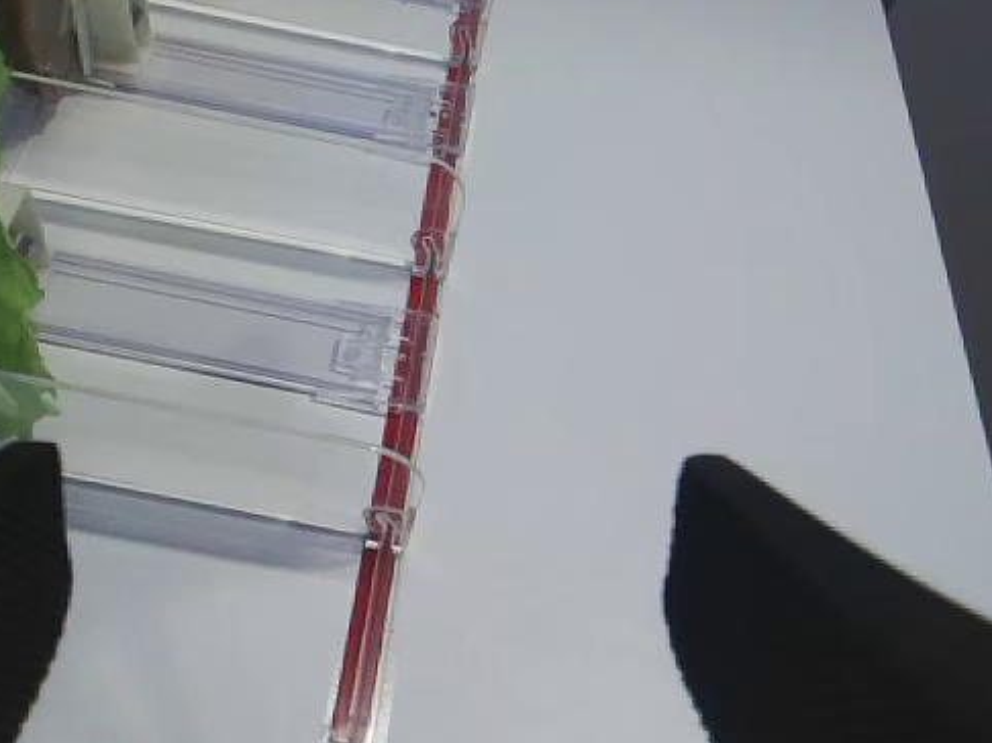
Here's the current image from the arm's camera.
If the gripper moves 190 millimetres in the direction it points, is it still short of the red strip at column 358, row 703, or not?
no
